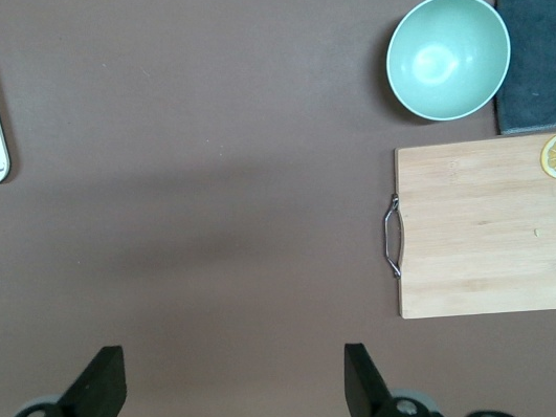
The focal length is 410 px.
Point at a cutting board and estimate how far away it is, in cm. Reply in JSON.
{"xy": [495, 235], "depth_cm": 52.5}
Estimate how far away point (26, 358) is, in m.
0.623
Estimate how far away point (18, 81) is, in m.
0.531
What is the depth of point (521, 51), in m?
0.483
